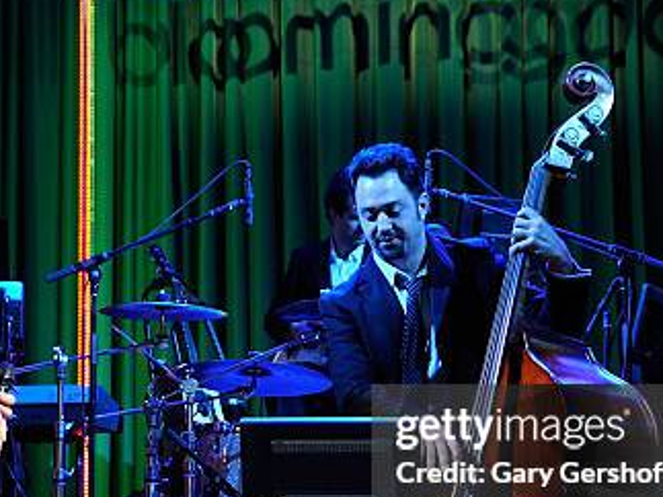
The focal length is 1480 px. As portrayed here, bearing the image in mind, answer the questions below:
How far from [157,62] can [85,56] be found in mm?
388

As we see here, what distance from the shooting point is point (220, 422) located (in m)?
6.29

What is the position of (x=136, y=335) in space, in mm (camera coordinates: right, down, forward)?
(-1027, 459, 7767)

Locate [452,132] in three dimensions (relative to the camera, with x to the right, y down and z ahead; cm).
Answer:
(62, -60, 773)

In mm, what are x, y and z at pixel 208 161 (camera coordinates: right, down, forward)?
(-652, -461, 7849)

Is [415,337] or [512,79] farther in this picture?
[512,79]

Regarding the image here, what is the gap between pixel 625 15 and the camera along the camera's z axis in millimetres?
7721

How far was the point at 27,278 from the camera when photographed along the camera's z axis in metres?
7.85

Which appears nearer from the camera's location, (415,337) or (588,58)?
(415,337)

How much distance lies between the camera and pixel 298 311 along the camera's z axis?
21.1 feet

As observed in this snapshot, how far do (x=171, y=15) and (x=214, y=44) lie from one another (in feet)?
0.97

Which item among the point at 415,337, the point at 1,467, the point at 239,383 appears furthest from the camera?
the point at 1,467

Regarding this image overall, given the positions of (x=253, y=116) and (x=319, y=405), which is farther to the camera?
(x=253, y=116)

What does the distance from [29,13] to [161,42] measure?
2.43 ft

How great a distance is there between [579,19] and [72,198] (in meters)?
2.81

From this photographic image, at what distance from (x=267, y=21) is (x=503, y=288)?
4.36 meters

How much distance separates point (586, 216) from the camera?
7628 mm

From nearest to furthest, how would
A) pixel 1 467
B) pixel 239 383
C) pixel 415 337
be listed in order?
1. pixel 415 337
2. pixel 239 383
3. pixel 1 467

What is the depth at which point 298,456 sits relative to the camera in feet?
14.2

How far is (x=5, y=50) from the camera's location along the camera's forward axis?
8033mm

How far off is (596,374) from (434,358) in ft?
2.08

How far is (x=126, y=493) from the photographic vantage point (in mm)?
7759

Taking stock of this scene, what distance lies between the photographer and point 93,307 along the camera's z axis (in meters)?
6.19
